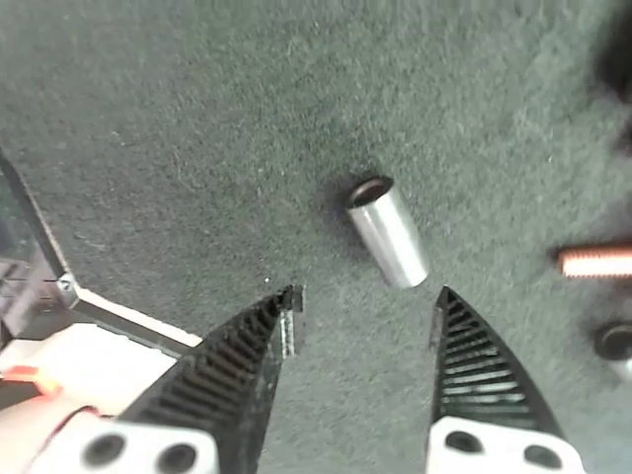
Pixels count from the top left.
As the crow flies, the cloth near (197, 118) to the steel sleeve near (387, 235) is 74 mm.
The distance from the camera to the cloth near (197, 118) is 149 mm.
The range from the camera to the steel sleeve near (387, 235) is 153 mm.
As the crow flies, the point at (367, 232) to the point at (267, 122) is 50 mm.
The segment joining the point at (592, 103) and the point at (204, 97) has a length of 122 mm.
